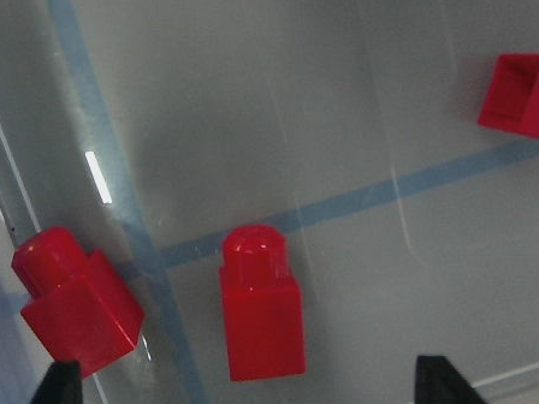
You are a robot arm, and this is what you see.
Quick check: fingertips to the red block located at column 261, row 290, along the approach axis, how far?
5.7 cm.
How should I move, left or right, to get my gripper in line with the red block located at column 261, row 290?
Right.
